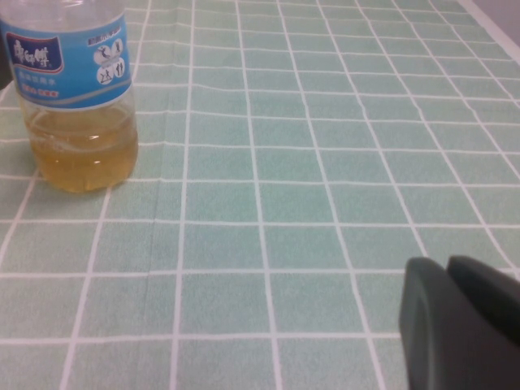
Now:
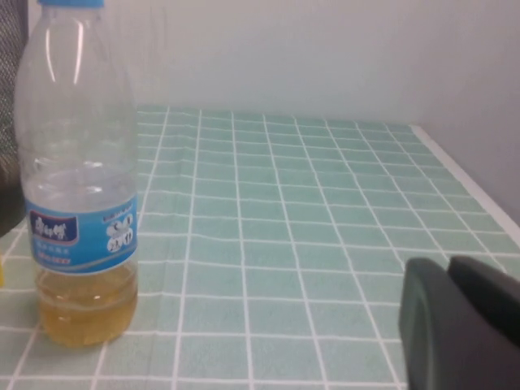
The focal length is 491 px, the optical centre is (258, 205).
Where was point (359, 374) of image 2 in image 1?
[373, 215]
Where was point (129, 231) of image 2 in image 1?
[120, 62]
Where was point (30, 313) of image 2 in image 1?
[25, 161]
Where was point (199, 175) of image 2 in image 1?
[197, 23]
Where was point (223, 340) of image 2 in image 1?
[231, 185]
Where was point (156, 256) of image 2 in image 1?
[155, 106]
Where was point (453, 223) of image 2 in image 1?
[477, 70]
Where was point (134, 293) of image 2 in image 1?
[133, 139]
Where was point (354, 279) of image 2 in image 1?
[368, 127]
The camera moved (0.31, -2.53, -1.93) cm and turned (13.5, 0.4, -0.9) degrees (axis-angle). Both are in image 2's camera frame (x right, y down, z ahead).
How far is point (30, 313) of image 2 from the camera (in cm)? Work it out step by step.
Match in image 1: (25, 161)
Lens distortion: small
Corrected for the turn = (25, 161) rotated by (-13.5, -0.4, 0.9) degrees = (19, 274)
Parallax in y = 274 − 313 = -39 px
Pixels from centre = 274 − 205 = 69 px
Depth = (focal length × move down − pixels from centre × move ahead) ÷ parallax = (491 × (-2.53) − 69 × (-1.93)) ÷ (-39) = (-1242.23 − (-133.17)) ÷ (-39) = -1109.06 ÷ (-39) = 28.4 cm
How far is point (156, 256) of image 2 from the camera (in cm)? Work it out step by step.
Match in image 1: (155, 106)
Lens distortion: small
Corrected for the turn = (155, 106) rotated by (-13.5, -0.4, 0.9) degrees = (154, 221)
Parallax in y = 221 − 256 = -35 px
Pixels from centre = 221 − 205 = 16 px
Depth = (focal length × move down − pixels from centre × move ahead) ÷ parallax = (491 × (-2.53) − 16 × (-1.93)) ÷ (-35) = (-1242.23 − (-30.88)) ÷ (-35) = -1211.35 ÷ (-35) = 34.6 cm
